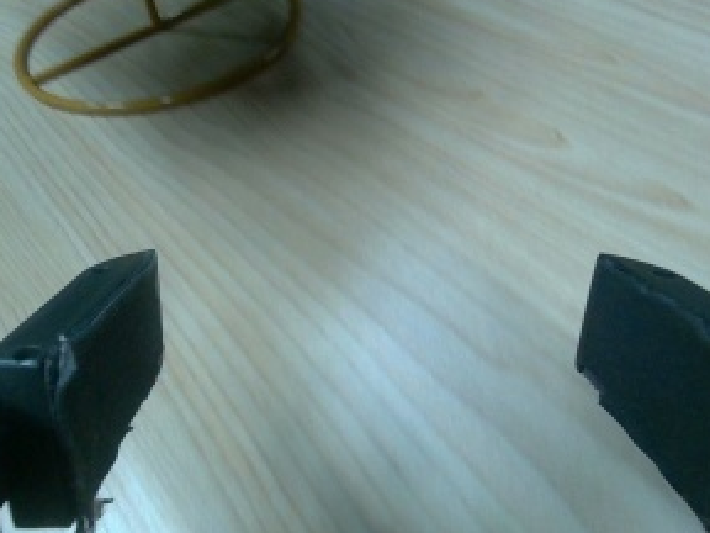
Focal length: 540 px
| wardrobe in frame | No |
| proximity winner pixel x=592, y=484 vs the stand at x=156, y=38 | Pixel x=592, y=484 |
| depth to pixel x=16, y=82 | 267 mm |
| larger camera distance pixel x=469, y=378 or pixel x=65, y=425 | Pixel x=469, y=378 |
